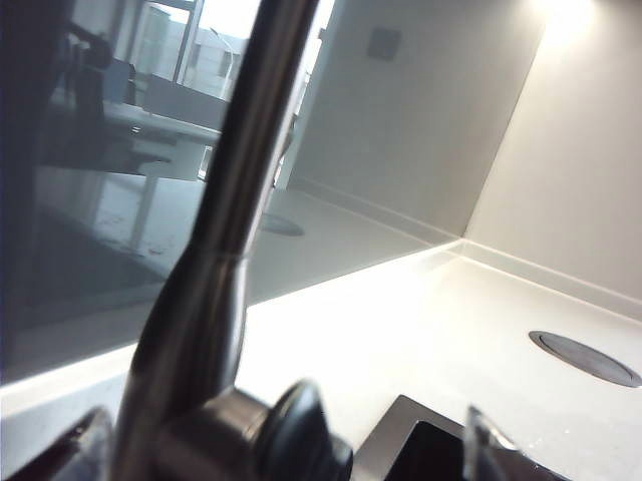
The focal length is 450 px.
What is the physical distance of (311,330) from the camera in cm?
49.2

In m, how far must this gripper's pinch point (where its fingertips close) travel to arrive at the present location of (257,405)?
0.089

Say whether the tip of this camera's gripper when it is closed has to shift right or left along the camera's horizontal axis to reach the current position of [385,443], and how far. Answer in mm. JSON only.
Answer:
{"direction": "right", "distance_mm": 50}

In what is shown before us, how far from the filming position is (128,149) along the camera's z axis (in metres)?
0.234

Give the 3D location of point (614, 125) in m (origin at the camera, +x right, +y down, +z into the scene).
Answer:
(0.664, -0.271, 1.067)

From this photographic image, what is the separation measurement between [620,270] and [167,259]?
1117 mm

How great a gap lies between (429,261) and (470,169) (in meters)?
0.244

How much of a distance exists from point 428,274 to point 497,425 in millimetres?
555

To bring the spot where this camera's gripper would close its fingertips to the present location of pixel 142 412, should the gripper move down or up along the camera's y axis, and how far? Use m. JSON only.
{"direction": "down", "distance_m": 0.027}

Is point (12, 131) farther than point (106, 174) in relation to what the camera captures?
No

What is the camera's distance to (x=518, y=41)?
95.8 centimetres

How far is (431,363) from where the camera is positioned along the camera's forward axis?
0.509m

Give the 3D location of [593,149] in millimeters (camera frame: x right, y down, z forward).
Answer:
(628, -220, 1091)

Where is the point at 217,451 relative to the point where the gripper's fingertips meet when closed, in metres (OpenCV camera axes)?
(-0.031, 0.037, 0.068)

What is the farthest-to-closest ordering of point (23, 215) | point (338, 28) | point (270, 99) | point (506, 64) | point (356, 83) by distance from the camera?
1. point (506, 64)
2. point (356, 83)
3. point (338, 28)
4. point (23, 215)
5. point (270, 99)

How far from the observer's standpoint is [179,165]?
269 millimetres

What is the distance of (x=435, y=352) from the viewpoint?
543mm

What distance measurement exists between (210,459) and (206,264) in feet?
0.228

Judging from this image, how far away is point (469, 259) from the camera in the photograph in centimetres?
124.7

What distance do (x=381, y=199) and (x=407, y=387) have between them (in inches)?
10.30

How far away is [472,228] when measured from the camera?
4.049 ft

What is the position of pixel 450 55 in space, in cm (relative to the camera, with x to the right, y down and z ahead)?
(17.1, -26.4, 64.6)

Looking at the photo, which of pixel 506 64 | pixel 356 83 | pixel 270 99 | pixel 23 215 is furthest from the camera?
pixel 506 64

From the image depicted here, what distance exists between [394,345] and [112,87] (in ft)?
1.335

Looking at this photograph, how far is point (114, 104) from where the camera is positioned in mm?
218

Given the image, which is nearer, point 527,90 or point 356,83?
point 356,83

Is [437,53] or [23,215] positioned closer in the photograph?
[23,215]
